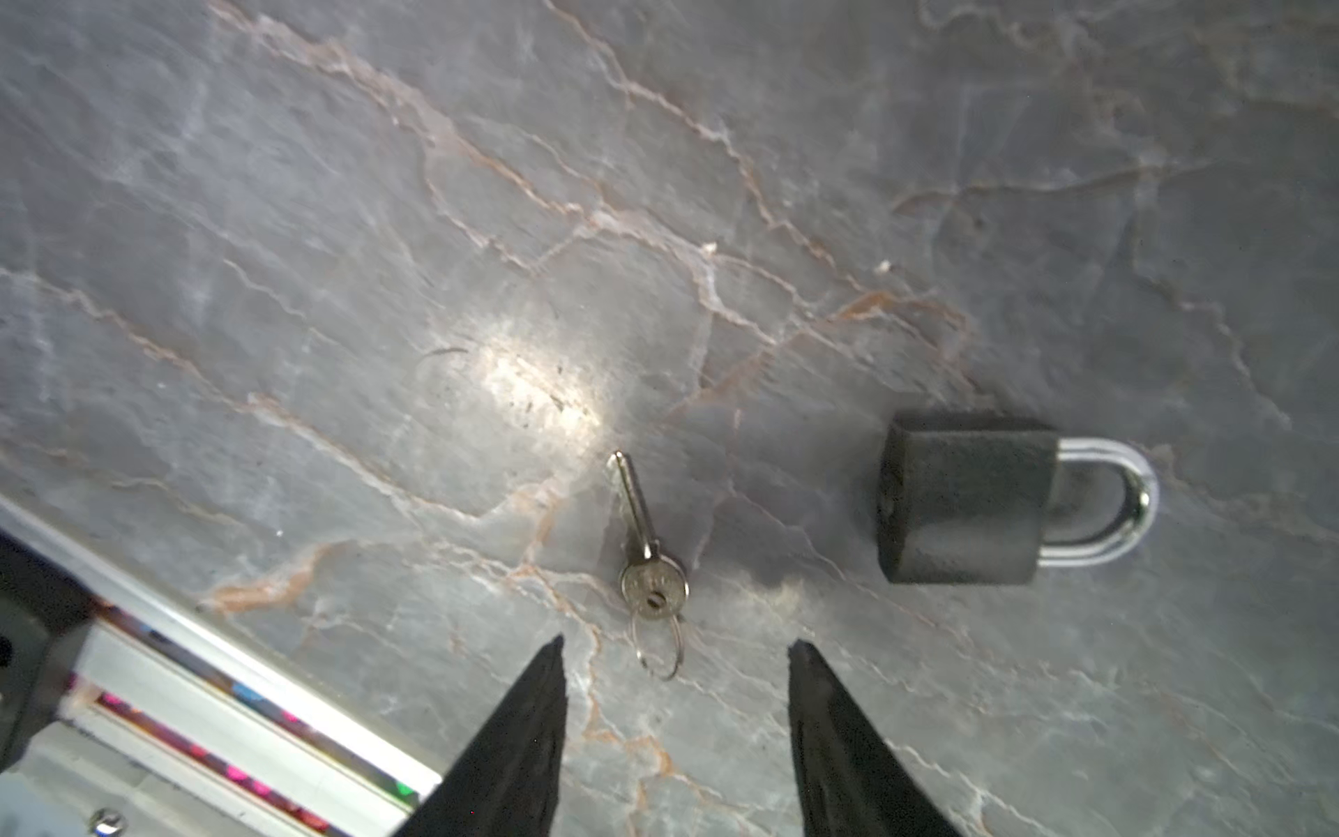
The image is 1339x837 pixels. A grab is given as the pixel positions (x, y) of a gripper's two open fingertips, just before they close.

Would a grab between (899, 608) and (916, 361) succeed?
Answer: Yes

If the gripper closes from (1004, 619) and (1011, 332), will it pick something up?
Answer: Yes

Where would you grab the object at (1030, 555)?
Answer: [[984, 607], [1025, 357]]

